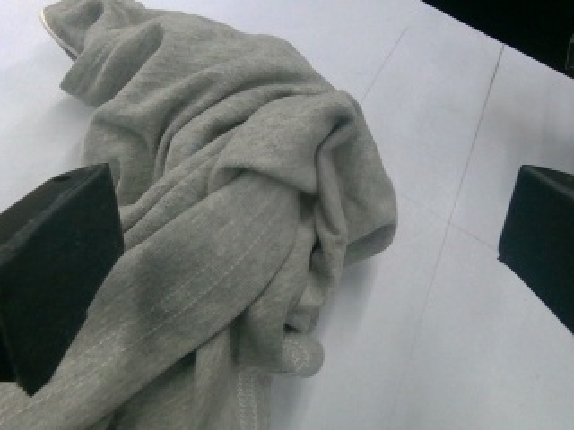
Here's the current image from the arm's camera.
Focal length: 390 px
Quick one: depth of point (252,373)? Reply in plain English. The camera is 0.145 m from point (252,373).
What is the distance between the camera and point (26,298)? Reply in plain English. It's 0.061 m away.
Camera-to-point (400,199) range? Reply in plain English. Looks like 0.260 m.
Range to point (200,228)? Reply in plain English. It's about 0.119 m away.
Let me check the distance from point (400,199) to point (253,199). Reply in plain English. My estimate is 0.162 m.
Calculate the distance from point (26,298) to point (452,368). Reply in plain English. 0.211 m or so.
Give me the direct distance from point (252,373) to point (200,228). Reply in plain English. Somewhere around 0.062 m.
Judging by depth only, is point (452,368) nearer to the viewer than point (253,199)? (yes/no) No
